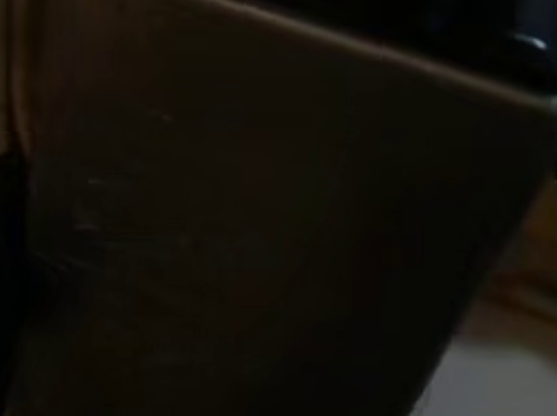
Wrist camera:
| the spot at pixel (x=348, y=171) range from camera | 84 mm |
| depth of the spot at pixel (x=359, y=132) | 80 mm |
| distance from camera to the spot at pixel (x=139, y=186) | 90 mm |
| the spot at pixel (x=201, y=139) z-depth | 85 mm |
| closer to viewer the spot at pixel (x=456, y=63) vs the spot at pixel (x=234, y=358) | The spot at pixel (x=456, y=63) |
